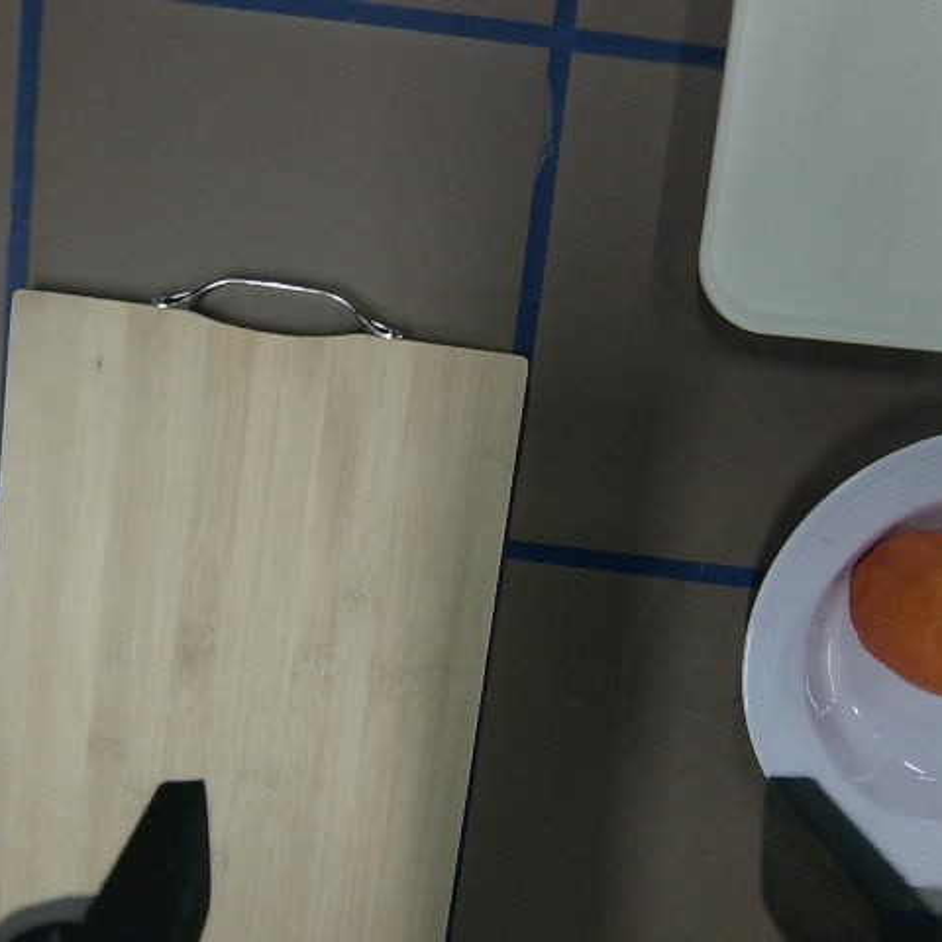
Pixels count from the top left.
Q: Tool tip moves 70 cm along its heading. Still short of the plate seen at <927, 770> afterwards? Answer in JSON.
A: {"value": false}
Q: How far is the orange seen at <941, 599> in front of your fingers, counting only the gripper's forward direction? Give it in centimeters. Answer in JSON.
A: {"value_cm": 22}
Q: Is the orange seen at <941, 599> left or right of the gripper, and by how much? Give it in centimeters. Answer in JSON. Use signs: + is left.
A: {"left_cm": -21}
